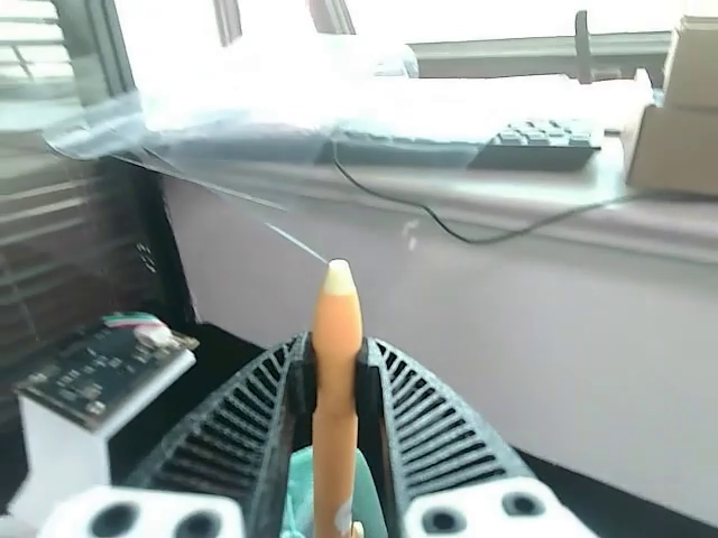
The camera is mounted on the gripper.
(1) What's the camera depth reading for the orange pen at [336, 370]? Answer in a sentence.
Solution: I'd estimate 132 millimetres.
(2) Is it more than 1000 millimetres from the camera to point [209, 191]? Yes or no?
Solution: No
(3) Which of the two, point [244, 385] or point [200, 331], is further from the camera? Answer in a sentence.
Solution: I think point [200, 331].
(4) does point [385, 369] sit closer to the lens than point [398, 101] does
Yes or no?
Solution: Yes
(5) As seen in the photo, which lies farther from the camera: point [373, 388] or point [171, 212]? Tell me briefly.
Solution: Farther: point [171, 212]
